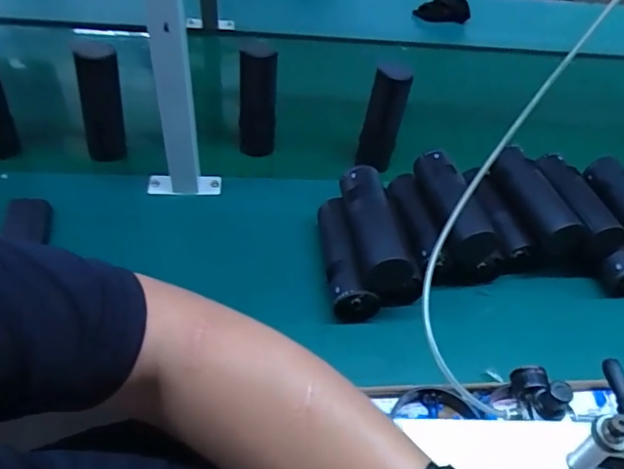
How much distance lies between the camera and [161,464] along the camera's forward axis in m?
0.597

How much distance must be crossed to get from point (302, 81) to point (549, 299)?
0.804 meters

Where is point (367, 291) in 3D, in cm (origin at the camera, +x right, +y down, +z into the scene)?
(6.1, 6.3, 57.6)

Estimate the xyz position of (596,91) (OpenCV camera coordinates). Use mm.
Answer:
(588, -295, 1060)

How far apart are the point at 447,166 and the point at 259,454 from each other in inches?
18.89

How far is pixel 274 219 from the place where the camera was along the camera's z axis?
0.732 metres

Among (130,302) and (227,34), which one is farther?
(227,34)

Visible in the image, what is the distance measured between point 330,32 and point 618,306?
2.589ft

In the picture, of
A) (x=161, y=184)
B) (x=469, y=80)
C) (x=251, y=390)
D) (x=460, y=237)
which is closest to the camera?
(x=251, y=390)

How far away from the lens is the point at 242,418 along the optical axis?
0.286 m

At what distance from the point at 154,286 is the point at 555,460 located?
305mm

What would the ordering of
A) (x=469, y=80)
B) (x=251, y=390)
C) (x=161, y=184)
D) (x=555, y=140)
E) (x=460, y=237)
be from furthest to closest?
(x=469, y=80) → (x=555, y=140) → (x=161, y=184) → (x=460, y=237) → (x=251, y=390)

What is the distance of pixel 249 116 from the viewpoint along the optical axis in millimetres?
801

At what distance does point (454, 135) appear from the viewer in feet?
2.941

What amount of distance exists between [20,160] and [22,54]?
151.0cm

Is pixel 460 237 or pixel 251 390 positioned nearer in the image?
pixel 251 390

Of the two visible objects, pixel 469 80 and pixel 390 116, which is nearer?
pixel 390 116

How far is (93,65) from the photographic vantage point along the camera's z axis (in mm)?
714

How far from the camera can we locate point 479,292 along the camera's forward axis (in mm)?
665

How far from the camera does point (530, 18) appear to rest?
1.296 m

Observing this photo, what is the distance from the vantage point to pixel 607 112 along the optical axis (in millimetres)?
1047

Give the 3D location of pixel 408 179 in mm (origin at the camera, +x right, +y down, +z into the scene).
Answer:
(132, -76, 714)

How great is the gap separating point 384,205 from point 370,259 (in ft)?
0.233
